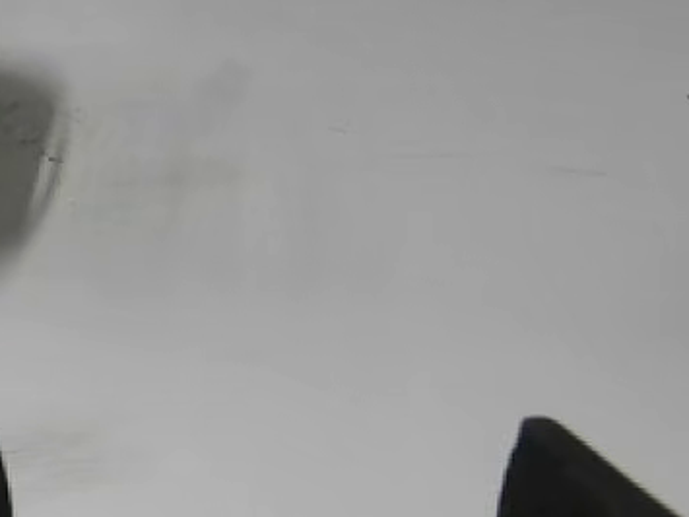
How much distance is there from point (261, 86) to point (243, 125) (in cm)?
3.1

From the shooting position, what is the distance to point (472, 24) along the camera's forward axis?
544 millimetres

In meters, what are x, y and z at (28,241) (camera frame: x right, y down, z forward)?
(-0.142, -0.008, 0.418)

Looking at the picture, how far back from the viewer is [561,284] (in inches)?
16.77

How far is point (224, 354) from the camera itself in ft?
1.271

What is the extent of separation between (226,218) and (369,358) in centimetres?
9.9

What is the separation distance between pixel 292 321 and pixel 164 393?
2.49 inches

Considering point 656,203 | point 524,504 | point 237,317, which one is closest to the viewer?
point 524,504

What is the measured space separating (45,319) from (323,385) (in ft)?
0.394

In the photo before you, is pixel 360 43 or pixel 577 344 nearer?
pixel 577 344

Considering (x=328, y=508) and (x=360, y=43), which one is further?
(x=360, y=43)

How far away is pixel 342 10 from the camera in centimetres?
54.4

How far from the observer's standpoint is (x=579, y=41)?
0.539m

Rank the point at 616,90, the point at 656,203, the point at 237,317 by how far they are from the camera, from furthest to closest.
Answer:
the point at 616,90 → the point at 656,203 → the point at 237,317

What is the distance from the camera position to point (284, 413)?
372 mm

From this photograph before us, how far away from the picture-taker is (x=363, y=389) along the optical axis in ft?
1.253

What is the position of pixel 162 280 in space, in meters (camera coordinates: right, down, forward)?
(-0.080, 0.010, 0.410)

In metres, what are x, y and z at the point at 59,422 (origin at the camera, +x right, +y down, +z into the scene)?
(-0.111, 0.064, 0.360)

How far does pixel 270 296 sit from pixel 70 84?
17.2 cm

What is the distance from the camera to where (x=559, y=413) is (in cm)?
38.3

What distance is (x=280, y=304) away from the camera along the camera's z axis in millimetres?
407

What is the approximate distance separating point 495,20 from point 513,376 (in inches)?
9.38

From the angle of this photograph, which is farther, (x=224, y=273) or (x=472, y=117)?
(x=472, y=117)
